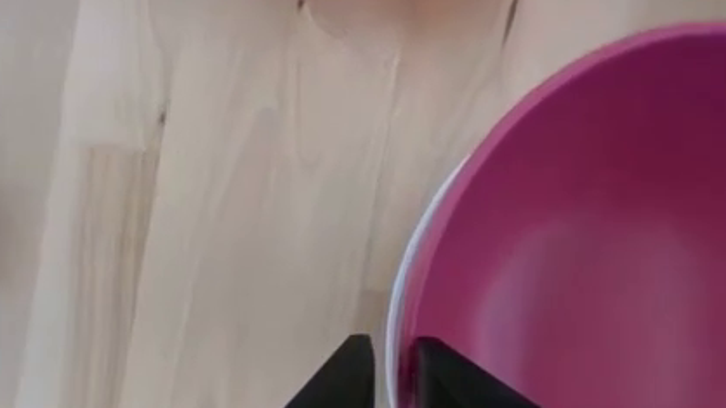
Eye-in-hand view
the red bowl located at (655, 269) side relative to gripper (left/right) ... right
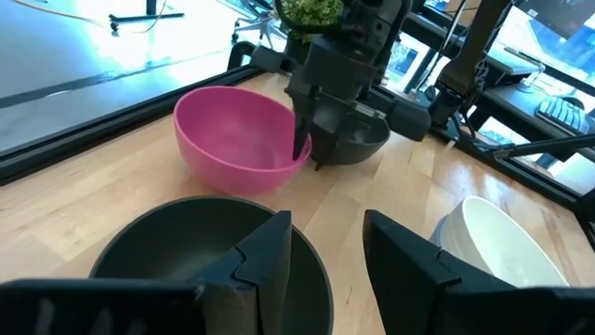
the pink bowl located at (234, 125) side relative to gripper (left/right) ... left
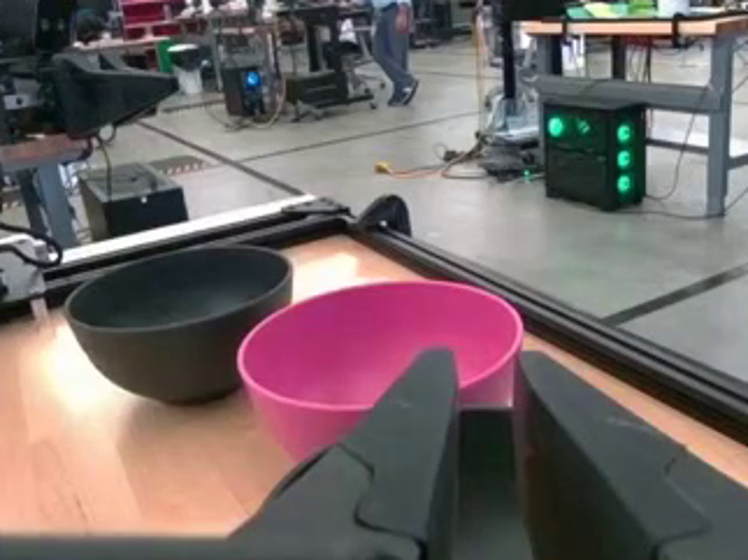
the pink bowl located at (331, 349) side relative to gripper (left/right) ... left
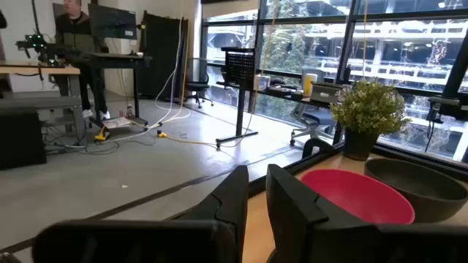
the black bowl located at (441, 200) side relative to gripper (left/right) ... right
